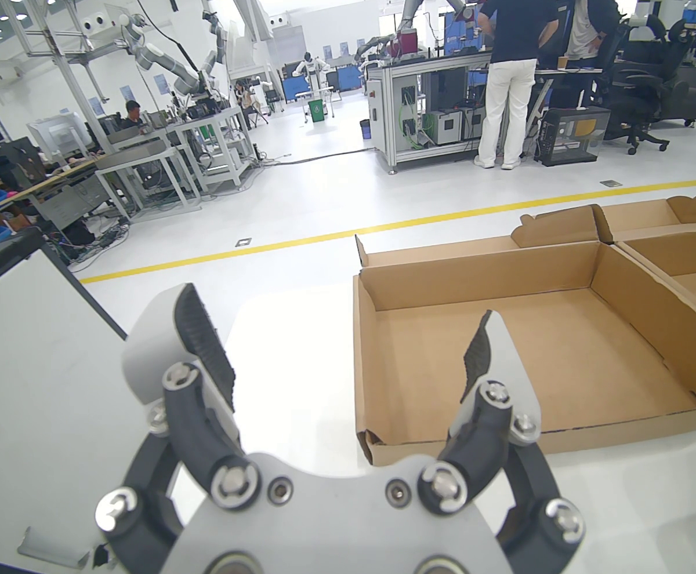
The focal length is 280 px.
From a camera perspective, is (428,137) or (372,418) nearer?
(372,418)

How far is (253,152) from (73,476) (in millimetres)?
4325

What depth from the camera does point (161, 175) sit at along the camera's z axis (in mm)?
3434

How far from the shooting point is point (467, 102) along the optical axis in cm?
281.8

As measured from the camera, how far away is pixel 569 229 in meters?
0.403

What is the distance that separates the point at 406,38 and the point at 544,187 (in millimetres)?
1777

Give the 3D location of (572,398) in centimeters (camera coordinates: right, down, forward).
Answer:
(21.8, 10.7, 26.0)

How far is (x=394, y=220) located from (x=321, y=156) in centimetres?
213.9

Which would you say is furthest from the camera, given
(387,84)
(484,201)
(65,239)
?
(65,239)

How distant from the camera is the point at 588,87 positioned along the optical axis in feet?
7.817

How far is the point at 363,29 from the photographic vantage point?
16.490 ft

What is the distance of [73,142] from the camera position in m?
2.896

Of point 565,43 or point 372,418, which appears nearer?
point 372,418

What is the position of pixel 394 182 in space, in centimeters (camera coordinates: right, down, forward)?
(44.9, -102.0, 274.4)

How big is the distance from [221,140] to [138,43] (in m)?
1.089

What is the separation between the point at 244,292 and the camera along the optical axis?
179.6cm

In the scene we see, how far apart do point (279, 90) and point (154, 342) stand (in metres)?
7.353

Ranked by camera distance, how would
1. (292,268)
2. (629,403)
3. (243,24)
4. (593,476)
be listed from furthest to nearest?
(243,24) > (292,268) > (629,403) > (593,476)

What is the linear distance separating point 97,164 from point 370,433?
418.1 centimetres

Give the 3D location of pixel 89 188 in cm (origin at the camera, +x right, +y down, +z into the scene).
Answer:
(-306.9, -118.5, 306.1)

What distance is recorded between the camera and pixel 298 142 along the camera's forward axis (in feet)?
14.640

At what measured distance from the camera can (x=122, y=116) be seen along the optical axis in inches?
151.43

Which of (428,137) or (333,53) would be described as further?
(333,53)
